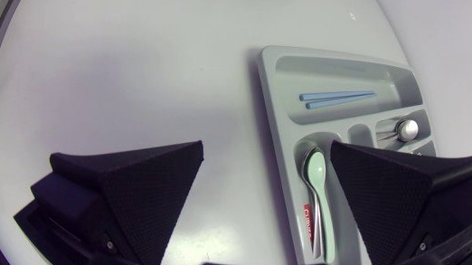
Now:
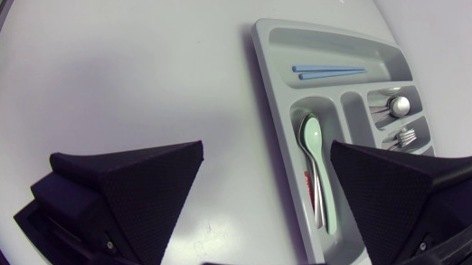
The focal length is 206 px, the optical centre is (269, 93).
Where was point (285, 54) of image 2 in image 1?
[292, 82]
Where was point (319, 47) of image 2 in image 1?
[328, 72]
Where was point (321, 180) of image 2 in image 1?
[322, 213]
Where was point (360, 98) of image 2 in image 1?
[368, 129]
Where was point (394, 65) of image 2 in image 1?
[405, 87]
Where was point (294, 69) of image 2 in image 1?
[301, 97]
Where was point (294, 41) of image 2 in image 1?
[302, 67]
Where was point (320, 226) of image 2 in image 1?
[318, 256]
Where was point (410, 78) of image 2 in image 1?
[420, 101]
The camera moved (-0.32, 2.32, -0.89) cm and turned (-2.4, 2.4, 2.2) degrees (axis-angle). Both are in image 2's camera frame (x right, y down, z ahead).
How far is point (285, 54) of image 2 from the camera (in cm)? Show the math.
Same point in image 1: (292, 82)
Lens distortion: small
With the camera's turn undone = (292, 82) rotated by (2.4, -2.4, -2.2) degrees = (283, 73)
Parallax in y = 73 − 54 = 19 px
Pixels from centre = 73 − 93 = -20 px
Depth = (focal length × move down − pixels from centre × move ahead) / parallax = (206 × 2.32 − (-20) × (-0.89)) / 19 = (477.92 − 17.8) / 19 = 460.12 / 19 = 24.2 cm
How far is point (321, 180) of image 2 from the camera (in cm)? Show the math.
Same point in image 1: (322, 213)
Lens distortion: too large to triangulate
Depth by eye ≈ 20.0 cm
